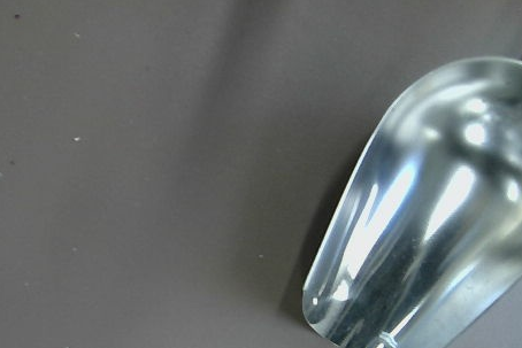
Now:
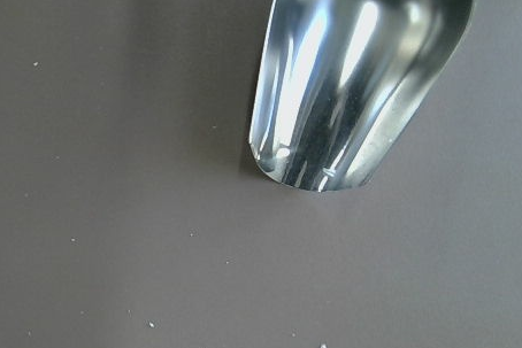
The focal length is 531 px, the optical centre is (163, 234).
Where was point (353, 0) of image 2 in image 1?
[447, 160]
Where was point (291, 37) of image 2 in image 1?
[376, 180]
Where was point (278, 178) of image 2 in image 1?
[323, 331]
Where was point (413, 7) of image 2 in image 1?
[512, 185]
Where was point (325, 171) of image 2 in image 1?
[383, 338]
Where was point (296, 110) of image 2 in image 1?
[361, 264]
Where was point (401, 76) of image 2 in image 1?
[487, 255]
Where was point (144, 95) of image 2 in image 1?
[190, 203]
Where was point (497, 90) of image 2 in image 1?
out of view
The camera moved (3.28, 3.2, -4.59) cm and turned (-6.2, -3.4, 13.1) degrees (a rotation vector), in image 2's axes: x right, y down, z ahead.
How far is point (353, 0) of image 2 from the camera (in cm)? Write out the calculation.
In image 1: (447, 160)
Lens distortion: small
Corrected for the turn = (447, 160) rotated by (6.2, 3.4, -13.1) degrees = (465, 26)
Disparity in x = 465 - 353 = 112 px
Pixels from centre = 465 - 163 = 302 px
Depth = (focal length × move right - pixels from centre × move ahead) / disparity = (531 × 3.28 - 302 × (-4.59)) / 112 = (1741.68 - (-1386.18)) / 112 = 3127.86 / 112 = 27.9 cm
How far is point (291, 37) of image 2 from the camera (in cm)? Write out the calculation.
In image 1: (376, 180)
Lens distortion: small
Corrected for the turn = (376, 180) rotated by (6.2, 3.4, -13.1) degrees = (393, 66)
Disparity in x = 393 - 291 = 102 px
Pixels from centre = 393 - 163 = 230 px
Depth = (focal length × move right - pixels from centre × move ahead) / disparity = (531 × 3.28 - 230 × (-4.59)) / 102 = (1741.68 - (-1055.7)) / 102 = 2797.38 / 102 = 27.4 cm
